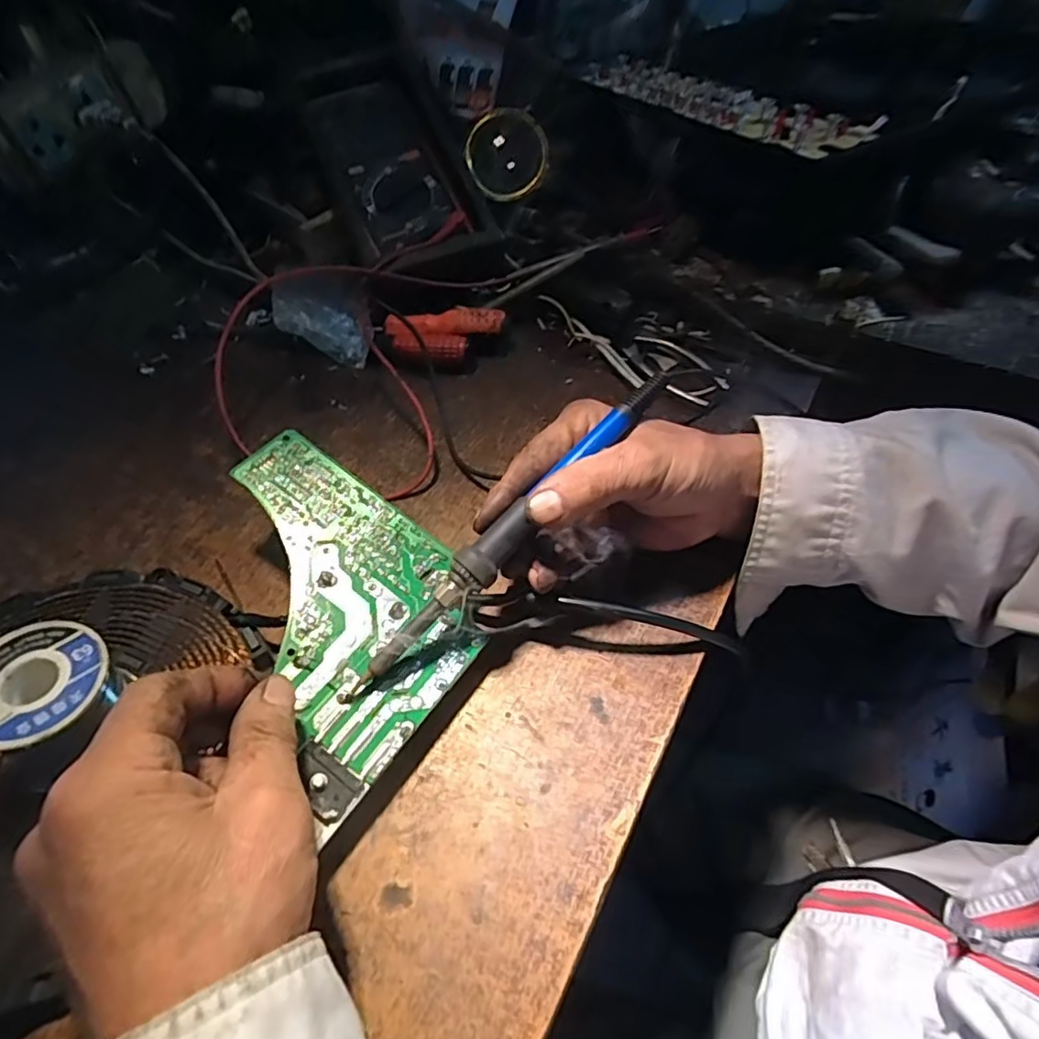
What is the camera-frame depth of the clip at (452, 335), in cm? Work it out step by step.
Opposite edges: (385, 333), (505, 319)
True span across the view ~ 8.9 cm
Apparent span = sqrt((505 - 385)**2 + (333 - 319)**2) = 121 px
Focal length ~ 610 px
Distance = focal length * true span / apparent span = 610 * 8.9 / 121 = 44.9 cm
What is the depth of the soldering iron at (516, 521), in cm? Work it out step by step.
Opposite edges: (342, 702), (668, 376)
True span across the view ~ 22.2 cm
Apparent span = sqrt((668 - 342)**2 + (702 - 376)**2) = 461 px
Distance = focal length * true span / apparent span = 610 * 22.2 / 461 = 29.4 cm
